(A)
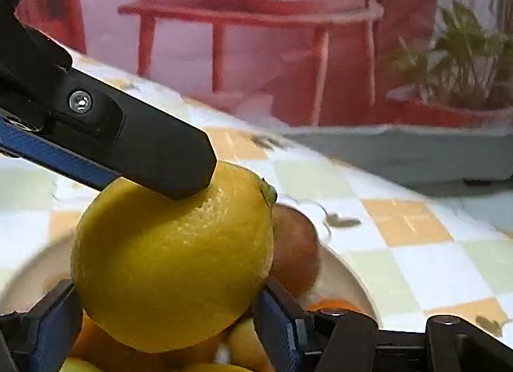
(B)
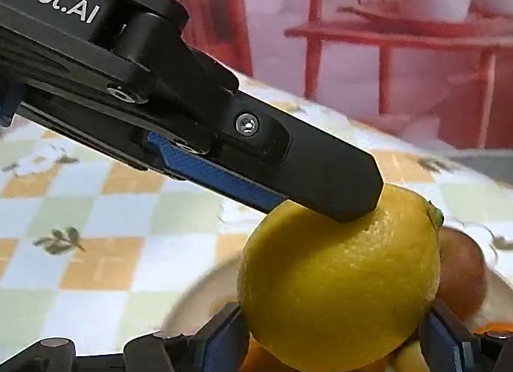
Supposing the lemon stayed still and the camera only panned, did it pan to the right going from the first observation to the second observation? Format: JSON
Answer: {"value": "no"}
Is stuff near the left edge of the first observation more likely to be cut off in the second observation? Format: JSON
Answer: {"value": "no"}
